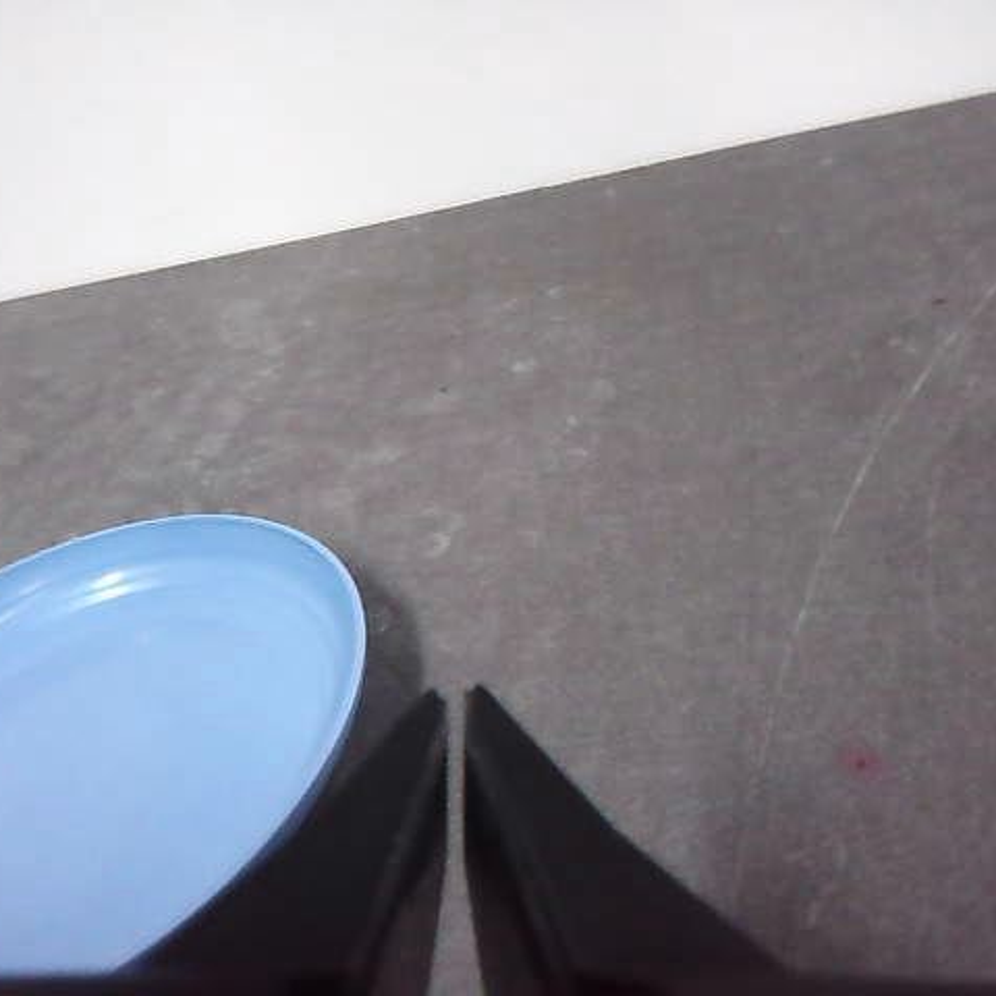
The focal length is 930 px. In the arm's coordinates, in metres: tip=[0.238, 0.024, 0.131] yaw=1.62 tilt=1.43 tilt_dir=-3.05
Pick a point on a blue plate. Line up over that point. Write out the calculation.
Blue plate: at (63, 750)
Going straight down, the gripper lands: below the image
Error right in the image: about -0.162 m
Error up in the image: about 0.132 m
Image right, in the arm's axes = (cos(yaw), sin(yaw)) = (cos(1.62), sin(1.62)) = (-0.049, 0.999)
Image up, in the arm's axes = (-sin(yaw), cos(yaw)) = (-0.999, -0.049)
Move = error right * image right + error up * image up = -0.162 * (-0.049, 0.999) + 0.132 * (-0.999, -0.049) = (-0.124, -0.168) m
Goal = tip + move = (0.238, 0.024) + (-0.124, -0.168) = (0.114, -0.144) m
Length of the move = sqrt((-0.124)^2 + (-0.168)^2) = 0.209 m
Lined up already (within 0.02 m)? 0.209 >= 0.02, so no
